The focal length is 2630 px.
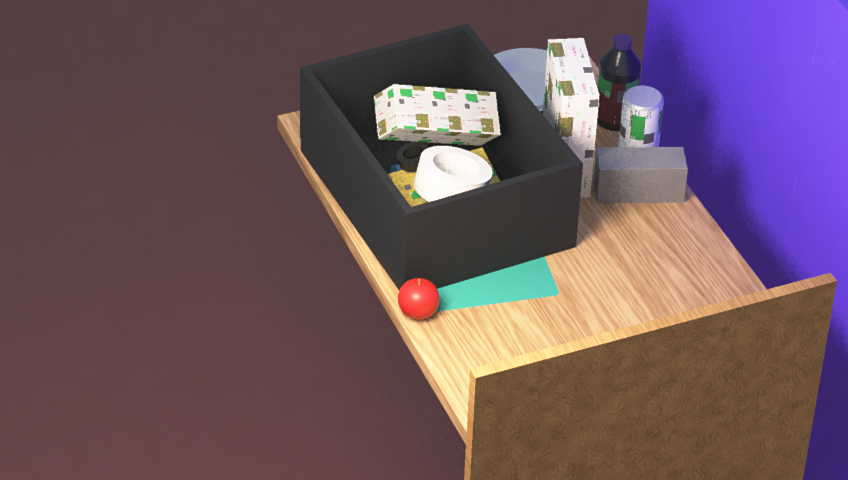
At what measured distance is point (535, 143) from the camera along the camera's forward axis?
13.663ft

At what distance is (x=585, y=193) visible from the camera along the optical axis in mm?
4249

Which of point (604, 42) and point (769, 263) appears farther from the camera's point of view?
point (604, 42)

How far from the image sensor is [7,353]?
5.232m

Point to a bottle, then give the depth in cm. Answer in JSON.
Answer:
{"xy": [616, 81], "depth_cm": 432.3}

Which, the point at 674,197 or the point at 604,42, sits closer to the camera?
the point at 674,197

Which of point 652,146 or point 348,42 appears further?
point 348,42

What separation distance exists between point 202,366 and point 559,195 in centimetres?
135.7

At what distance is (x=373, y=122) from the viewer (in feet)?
14.253

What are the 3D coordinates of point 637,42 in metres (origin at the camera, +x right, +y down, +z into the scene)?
(0.494, -0.457, 6.086)

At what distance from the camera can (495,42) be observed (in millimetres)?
6071

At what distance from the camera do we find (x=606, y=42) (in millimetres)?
6083

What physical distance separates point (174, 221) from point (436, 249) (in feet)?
5.341

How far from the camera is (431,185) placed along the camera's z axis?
13.338 feet

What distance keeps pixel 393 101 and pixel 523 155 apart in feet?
0.827

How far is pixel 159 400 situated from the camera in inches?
202.46

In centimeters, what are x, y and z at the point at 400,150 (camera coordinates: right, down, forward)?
(-3.7, -14.2, 416.9)

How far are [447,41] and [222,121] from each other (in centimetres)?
158.8
